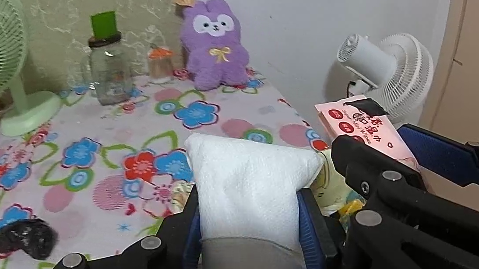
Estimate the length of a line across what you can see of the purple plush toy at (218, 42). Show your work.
Real size ≈ 11.7 cm
Edges: (187, 49), (240, 38)
Size in pixels = sqrt((240 - 187)^2 + (49 - 38)^2) = 54 px
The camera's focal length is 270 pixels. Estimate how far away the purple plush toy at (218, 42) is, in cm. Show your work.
Depth = focal length * real size / size in pixels = 270 * 11.7 / 54 = 58.5 cm
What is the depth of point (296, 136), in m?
0.430
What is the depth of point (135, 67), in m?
0.620
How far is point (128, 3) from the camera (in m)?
0.534
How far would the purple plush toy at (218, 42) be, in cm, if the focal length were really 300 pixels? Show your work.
Depth = focal length * real size / size in pixels = 300 * 11.7 / 54 = 65.0 cm
